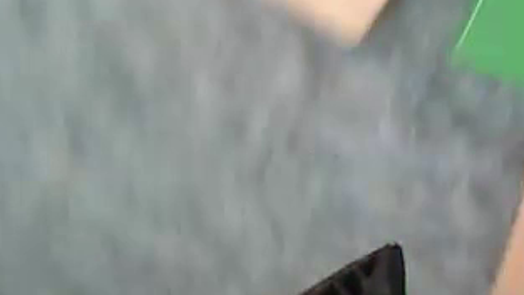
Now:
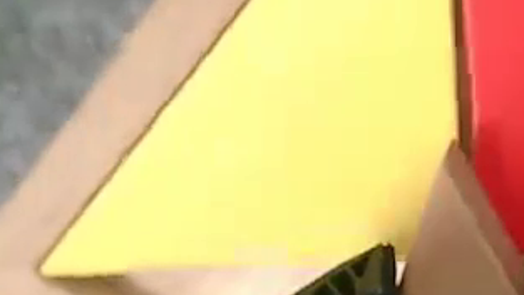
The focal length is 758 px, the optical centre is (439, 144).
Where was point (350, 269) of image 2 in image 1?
on the gripper
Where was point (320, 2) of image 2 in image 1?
out of view
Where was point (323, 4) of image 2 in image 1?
out of view
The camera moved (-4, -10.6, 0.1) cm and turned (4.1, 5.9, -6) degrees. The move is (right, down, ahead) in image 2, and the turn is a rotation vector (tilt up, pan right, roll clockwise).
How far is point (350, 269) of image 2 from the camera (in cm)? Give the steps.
Same point in image 1: it moves with the camera, so can't triangulate
Estimated depth: about 11.4 cm
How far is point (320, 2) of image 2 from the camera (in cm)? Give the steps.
Same point in image 1: out of view, so can't triangulate
Estimated depth: about 11.2 cm
